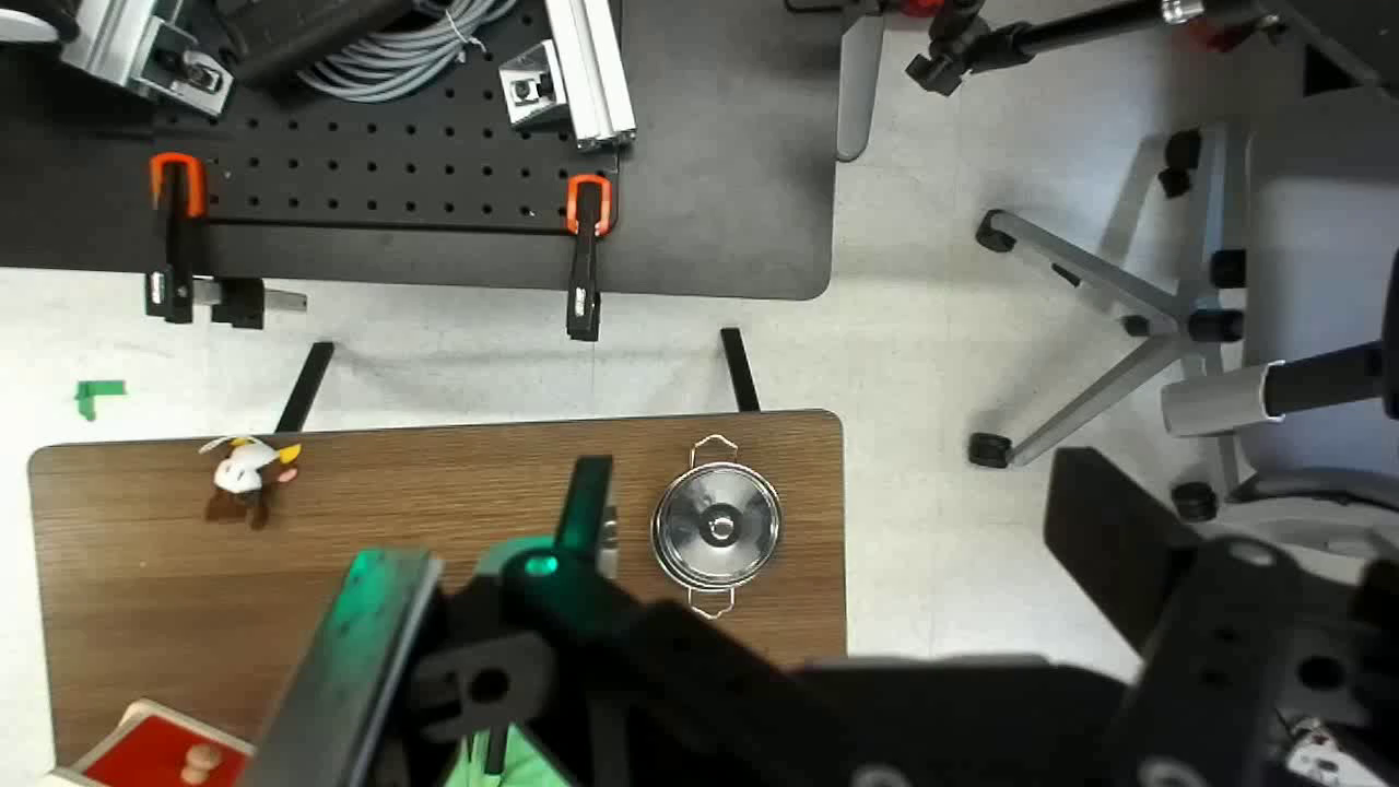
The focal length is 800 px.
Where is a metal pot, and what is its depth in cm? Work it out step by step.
Location: (716, 523)
Edges: (673, 579), (755, 471)
Size in pixels = sqrt((755 - 673)^2 + (579 - 471)^2) = 136 px
Physical size ≈ 10.3 cm
Distance from the camera = focal length * physical size / size in pixels = 800 * 10.3 / 136 = 60.6 cm
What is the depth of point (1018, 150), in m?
1.330
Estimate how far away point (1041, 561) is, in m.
1.373
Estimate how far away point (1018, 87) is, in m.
1.321
